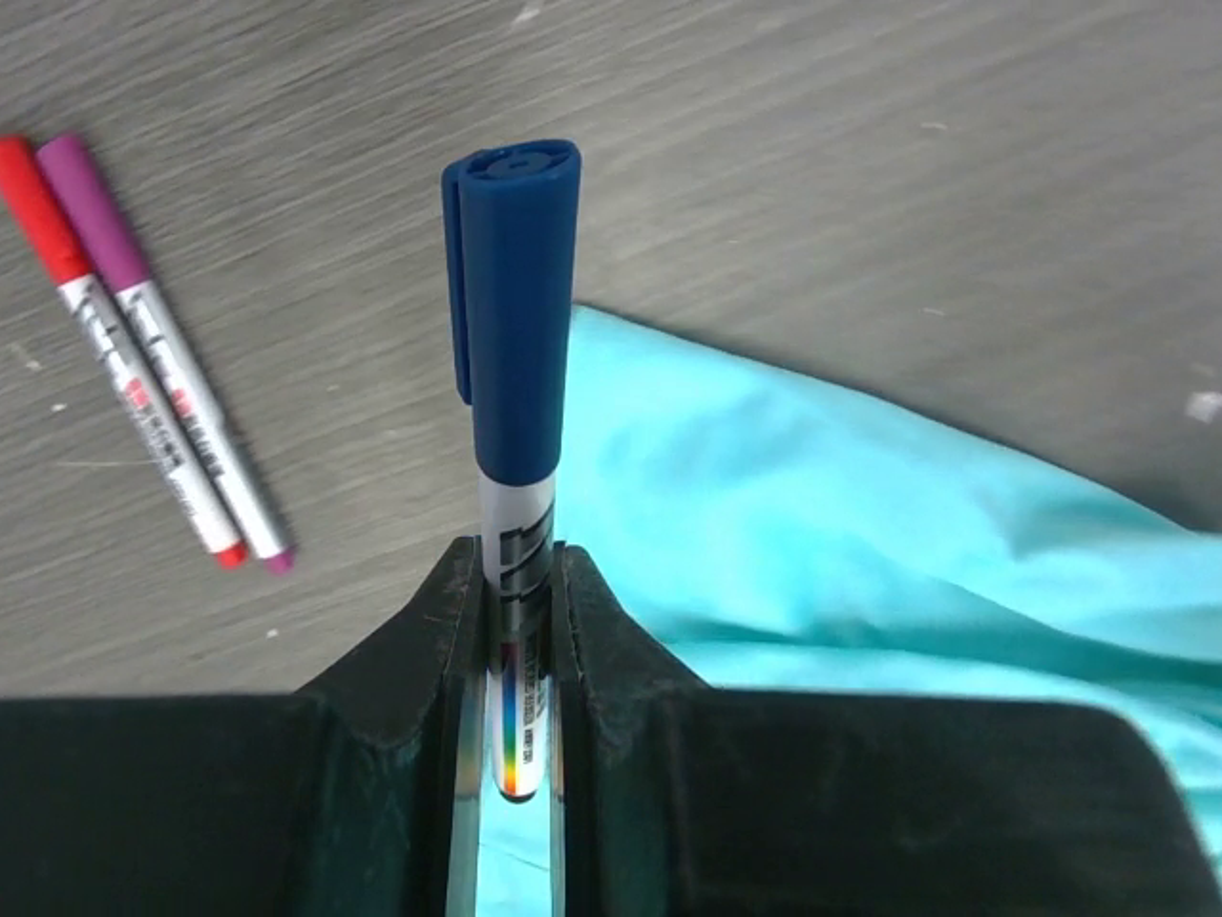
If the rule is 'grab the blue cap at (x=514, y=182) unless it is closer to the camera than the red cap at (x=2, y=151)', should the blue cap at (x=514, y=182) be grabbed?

No

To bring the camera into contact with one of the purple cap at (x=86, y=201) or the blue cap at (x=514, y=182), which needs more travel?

The purple cap

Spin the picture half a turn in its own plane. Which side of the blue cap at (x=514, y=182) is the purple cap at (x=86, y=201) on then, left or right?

Right

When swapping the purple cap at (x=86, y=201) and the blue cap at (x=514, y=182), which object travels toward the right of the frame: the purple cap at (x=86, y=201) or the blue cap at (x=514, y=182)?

The purple cap

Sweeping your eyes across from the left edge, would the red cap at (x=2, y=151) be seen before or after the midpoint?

Before

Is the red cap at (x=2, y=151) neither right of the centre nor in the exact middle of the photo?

Yes

